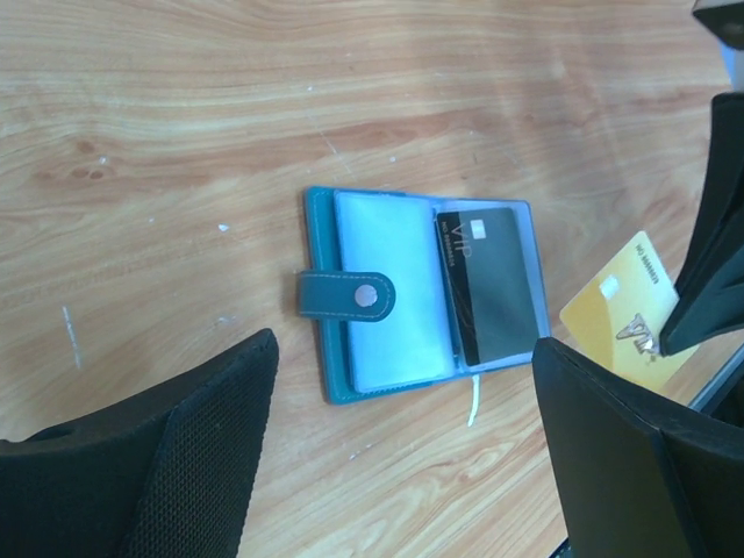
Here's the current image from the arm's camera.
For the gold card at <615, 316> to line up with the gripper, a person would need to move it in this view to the left.
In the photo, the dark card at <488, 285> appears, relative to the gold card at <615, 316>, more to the left.
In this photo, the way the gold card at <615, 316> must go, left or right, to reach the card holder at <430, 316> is left.
